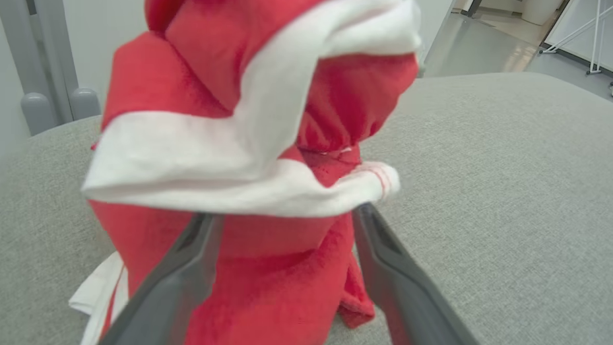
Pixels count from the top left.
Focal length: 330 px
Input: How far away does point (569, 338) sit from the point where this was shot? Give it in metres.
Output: 0.170 m
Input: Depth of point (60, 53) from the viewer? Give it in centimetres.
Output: 44.4 cm
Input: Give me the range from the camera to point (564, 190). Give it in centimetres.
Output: 28.3 cm
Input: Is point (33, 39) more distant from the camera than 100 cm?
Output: nope
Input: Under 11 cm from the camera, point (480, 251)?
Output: nope
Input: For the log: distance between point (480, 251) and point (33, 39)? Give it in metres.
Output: 0.580 m
